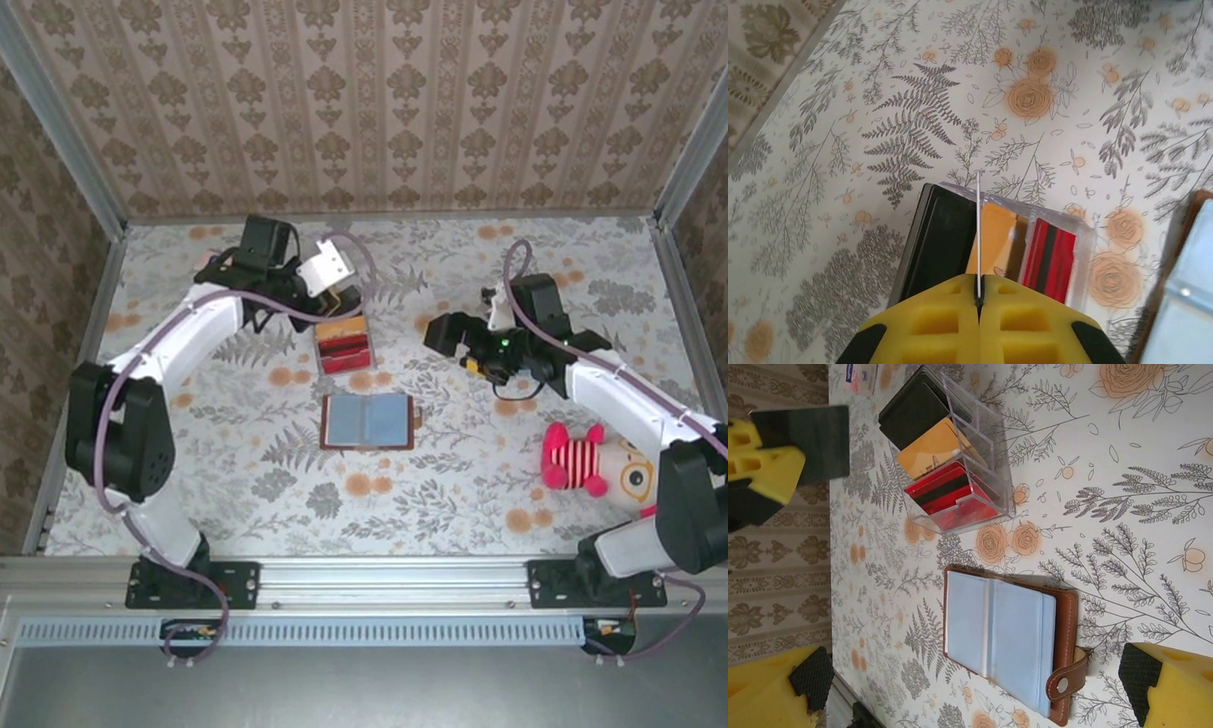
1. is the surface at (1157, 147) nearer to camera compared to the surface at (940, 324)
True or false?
false
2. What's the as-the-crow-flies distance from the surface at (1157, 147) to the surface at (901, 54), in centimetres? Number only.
27.3
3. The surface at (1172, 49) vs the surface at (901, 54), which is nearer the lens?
surface at (1172, 49)
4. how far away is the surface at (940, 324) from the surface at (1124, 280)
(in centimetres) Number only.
20.0
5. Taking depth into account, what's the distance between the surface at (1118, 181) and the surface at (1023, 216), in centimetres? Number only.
9.6
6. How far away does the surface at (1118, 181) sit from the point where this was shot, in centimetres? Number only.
24.4
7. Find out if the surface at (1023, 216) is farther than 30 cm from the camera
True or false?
false
